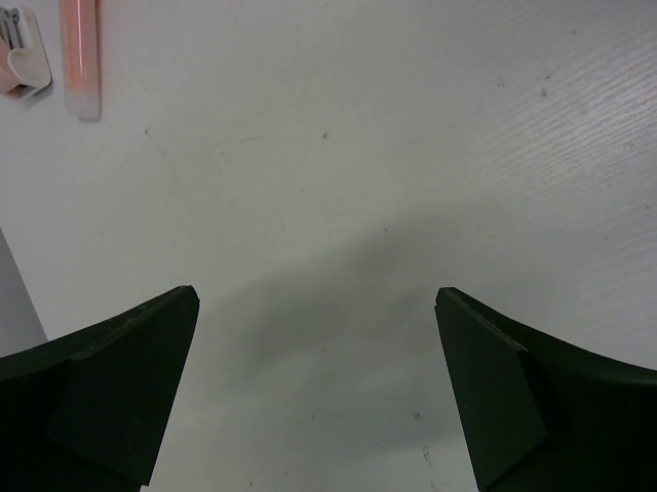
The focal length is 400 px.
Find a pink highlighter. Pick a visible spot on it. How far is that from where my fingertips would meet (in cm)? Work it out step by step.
Where the fingertips would meet: at (315, 295), depth ≈ 14.9 cm
Pink highlighter: at (74, 94), depth ≈ 25.7 cm
Ahead = object depth - fingertip depth = 25.7 - 14.9 = 10.8 cm
Right of the fingertips ≈ -16.0 cm
Down from the fingertips ≈ -11.8 cm
Total distance = √(ahead² + right² + down²) = √(10.8² + (-16.0)² + (-11.8)²) = 22.6 cm
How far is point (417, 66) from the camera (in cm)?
18.5
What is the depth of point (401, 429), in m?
0.21
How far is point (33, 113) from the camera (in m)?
0.29
